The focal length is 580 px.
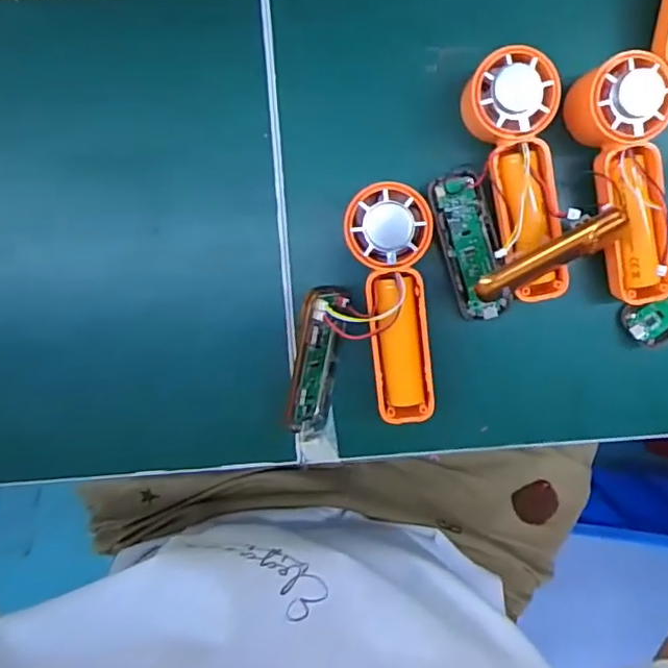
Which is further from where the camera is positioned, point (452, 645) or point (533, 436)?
point (533, 436)

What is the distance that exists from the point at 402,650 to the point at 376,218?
0.713 feet

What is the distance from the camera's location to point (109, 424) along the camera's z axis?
59.9 cm

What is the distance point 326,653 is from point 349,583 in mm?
49

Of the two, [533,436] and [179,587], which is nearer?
[179,587]

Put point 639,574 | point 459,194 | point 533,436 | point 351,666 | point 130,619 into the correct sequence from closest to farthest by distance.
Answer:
1. point 130,619
2. point 351,666
3. point 459,194
4. point 533,436
5. point 639,574

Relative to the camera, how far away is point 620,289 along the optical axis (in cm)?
30.4

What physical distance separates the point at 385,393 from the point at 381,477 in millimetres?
175

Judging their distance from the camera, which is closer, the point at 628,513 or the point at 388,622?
the point at 388,622

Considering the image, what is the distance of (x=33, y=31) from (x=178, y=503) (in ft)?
1.152

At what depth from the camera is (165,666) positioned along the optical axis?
239mm

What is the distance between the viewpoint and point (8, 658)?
22.3 centimetres

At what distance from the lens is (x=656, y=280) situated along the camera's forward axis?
0.990ft

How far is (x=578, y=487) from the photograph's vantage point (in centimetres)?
50.8

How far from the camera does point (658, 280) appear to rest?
0.301 m

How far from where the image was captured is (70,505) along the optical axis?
0.517 meters

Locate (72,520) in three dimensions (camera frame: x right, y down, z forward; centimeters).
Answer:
(-21.6, 15.4, 52.4)

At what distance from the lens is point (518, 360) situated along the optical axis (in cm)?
35.0

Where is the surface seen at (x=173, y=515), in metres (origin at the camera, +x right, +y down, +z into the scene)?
(-0.127, 0.145, 0.496)

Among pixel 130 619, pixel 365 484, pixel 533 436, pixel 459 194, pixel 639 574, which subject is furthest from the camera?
pixel 639 574

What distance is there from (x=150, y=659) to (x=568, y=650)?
0.750m

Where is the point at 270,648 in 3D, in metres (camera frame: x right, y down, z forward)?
(-0.026, 0.136, 0.266)

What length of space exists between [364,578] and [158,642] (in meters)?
0.127
